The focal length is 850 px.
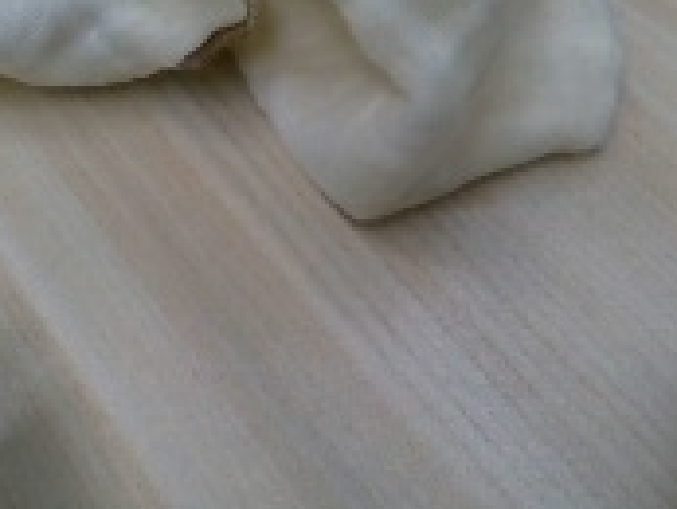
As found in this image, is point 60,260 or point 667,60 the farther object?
point 667,60

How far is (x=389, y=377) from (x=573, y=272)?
28mm

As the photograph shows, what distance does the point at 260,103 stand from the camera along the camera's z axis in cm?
12.0

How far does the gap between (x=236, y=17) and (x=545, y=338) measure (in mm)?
54

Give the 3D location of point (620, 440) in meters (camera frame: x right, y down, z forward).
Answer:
(0.032, 0.021, 0.101)

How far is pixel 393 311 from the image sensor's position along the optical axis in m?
0.107

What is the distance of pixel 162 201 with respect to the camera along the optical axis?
0.112 metres

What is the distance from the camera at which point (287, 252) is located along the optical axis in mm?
109

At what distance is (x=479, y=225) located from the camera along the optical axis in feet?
0.371

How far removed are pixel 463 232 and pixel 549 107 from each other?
20mm

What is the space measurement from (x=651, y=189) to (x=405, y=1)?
0.048m

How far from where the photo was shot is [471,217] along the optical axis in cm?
11.4

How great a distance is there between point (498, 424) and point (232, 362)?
0.105 feet

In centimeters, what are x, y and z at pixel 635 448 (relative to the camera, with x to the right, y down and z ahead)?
(3.4, 2.2, 10.0)

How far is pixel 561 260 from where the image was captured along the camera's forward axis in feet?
0.366

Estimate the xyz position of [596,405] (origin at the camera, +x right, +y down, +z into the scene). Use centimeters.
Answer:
(3.0, 1.8, 10.2)

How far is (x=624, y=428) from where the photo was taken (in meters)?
0.101

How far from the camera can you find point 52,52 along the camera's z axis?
0.370ft

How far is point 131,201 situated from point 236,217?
0.014 metres

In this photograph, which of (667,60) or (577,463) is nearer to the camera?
(577,463)
